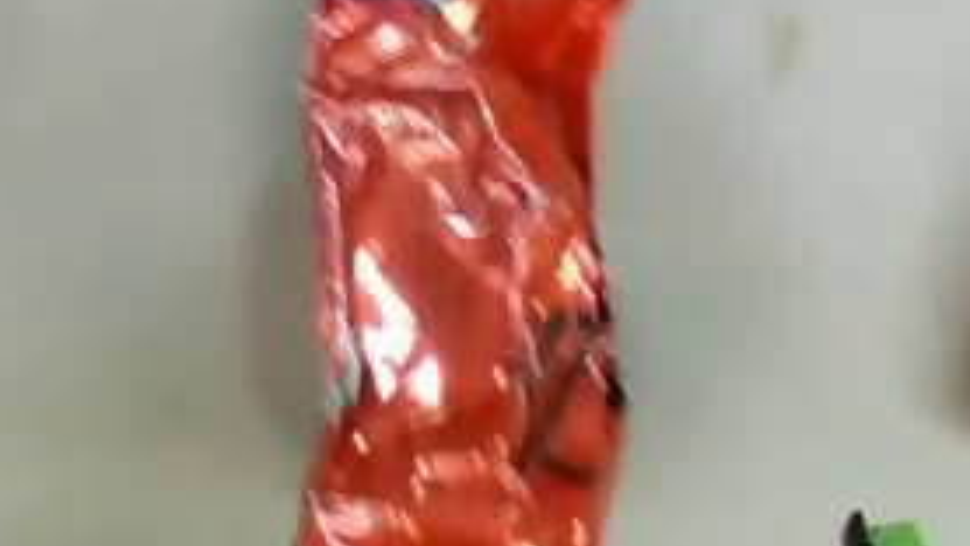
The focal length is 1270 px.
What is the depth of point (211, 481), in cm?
23.0
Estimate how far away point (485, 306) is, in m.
0.19
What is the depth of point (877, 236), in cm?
23.2
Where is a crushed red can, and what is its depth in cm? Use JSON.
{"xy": [467, 208], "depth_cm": 18.6}
